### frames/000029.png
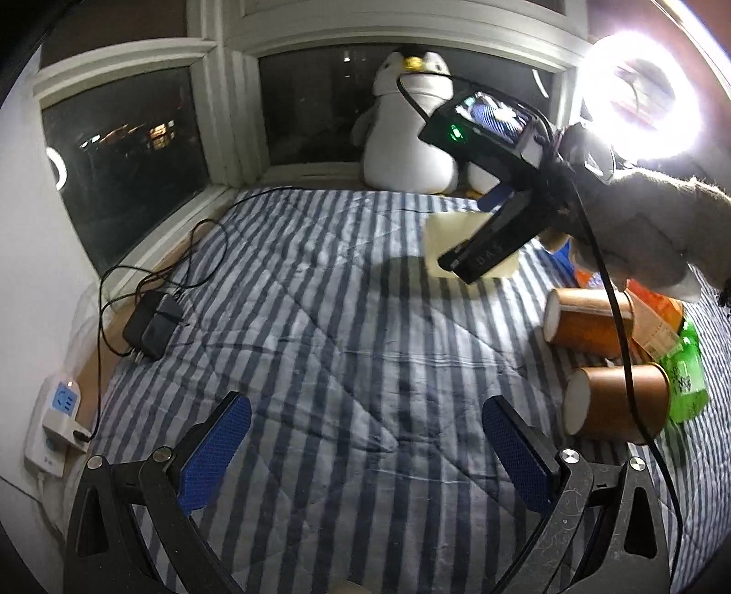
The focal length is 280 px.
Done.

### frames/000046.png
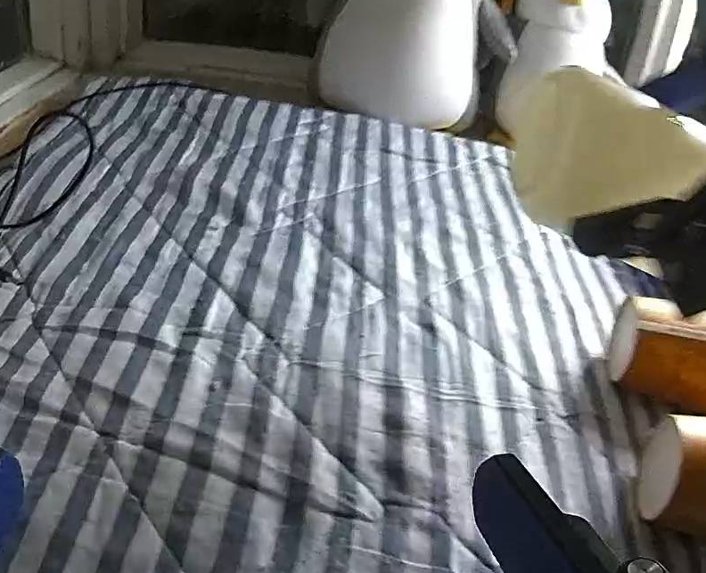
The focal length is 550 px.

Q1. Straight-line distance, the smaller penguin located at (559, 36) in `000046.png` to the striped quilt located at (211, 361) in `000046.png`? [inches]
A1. ~19.6 in

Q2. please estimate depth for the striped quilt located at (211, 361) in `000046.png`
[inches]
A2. Looks like 10.8 in.

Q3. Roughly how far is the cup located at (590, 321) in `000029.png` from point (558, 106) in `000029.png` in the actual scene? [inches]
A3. The distance is about 20.4 in.

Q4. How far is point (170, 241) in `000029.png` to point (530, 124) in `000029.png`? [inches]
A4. Roughly 21.5 in in a straight line.

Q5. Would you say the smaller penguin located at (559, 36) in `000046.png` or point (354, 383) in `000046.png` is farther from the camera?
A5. It's the smaller penguin located at (559, 36) in `000046.png`.

